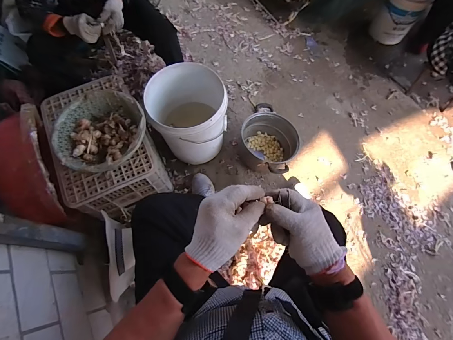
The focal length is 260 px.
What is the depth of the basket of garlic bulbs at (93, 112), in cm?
103.3
